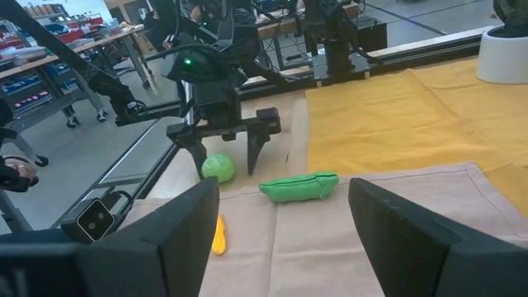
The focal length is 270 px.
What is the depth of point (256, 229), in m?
0.307
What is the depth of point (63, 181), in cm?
253.1
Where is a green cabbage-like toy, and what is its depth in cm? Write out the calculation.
Position in the image: (219, 166)
Edge pixels: (202, 167), (235, 167)
Size in the image = 235 − 202 = 33 px
Real size ≈ 4.9 cm
Depth = focal length × real size ÷ size in the image = 270 × 4.9 ÷ 33 = 40.1 cm
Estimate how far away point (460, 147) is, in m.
0.334
